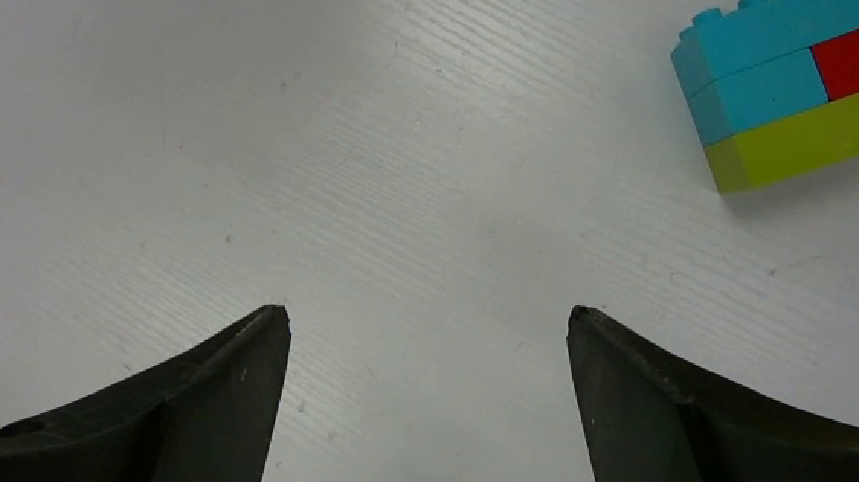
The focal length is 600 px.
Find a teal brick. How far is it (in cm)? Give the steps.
Location: (785, 86)
Endpoints: (746, 69), (765, 122)
Apparent size = √((765 - 746)² + (122 - 69)²) = 56 px
True size ≈ 1.8 cm
Distance = focal length · true size / apparent size = 600 · 1.8 / 56 = 19.3 cm
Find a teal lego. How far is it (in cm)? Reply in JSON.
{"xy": [818, 9], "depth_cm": 19.1}
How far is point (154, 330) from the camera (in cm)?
25.9
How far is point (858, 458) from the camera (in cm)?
4.8
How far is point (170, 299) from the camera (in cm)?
25.7
